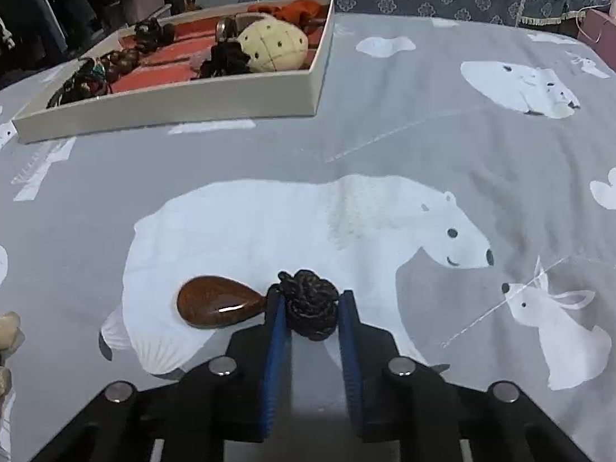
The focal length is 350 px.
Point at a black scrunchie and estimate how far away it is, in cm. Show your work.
Location: (310, 296)
Endpoints: (308, 270), (308, 338)
Size in pixels = 338 - 270 = 68 px
True size ≈ 2.6 cm
Depth = focal length · true size / size in pixels = 350 · 2.6 / 68 = 13.4 cm
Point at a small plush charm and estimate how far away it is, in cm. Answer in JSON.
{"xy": [273, 43], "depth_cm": 24.8}
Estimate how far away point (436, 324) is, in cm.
12.3
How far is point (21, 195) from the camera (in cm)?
21.8
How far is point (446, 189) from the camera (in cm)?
16.9
